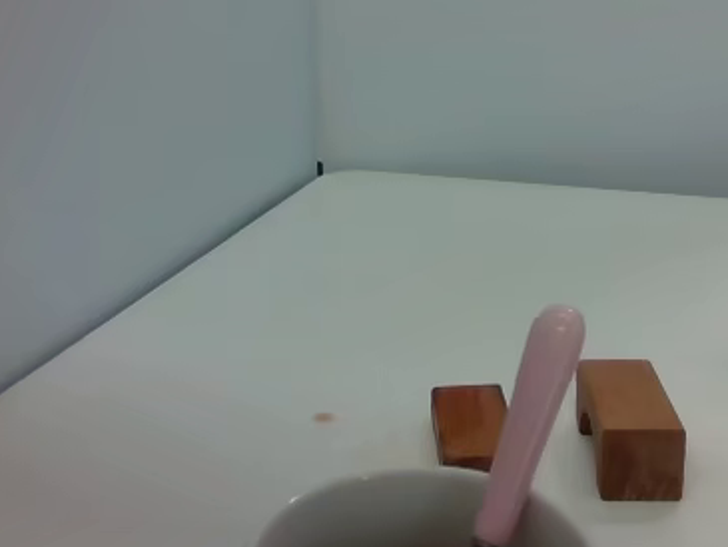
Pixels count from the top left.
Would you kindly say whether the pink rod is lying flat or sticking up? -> It is sticking up at a slight tilt.
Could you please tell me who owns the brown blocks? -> Sorry, the photo can't show that.
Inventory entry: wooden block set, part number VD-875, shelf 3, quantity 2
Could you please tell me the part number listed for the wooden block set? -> It is VD-875.
Guess how far the blocks near [633, 428] is from the lens. In inches, please. -> 17 in.
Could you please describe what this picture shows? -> A white surface bordered by pale walls holds two brown blocks, with a rounded white object and a pink rod in front of them.
